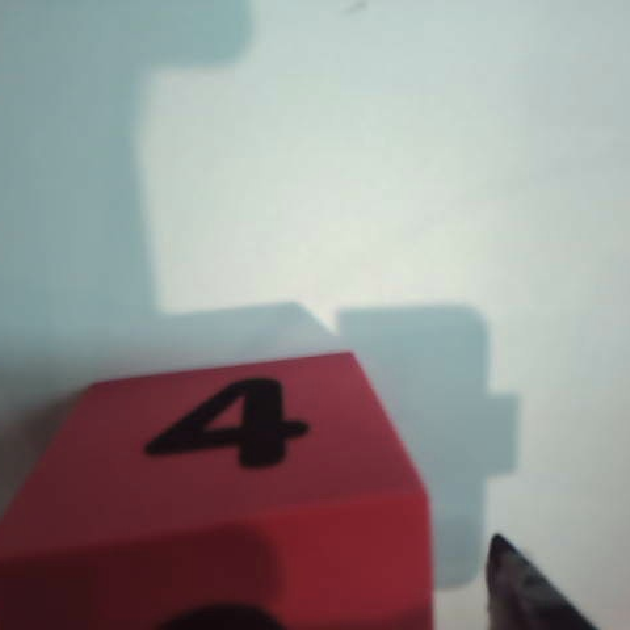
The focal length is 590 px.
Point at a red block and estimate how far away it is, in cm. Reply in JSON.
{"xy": [250, 498], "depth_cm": 7.2}
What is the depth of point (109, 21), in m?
0.099
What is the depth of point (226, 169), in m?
0.107
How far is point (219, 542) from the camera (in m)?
0.068
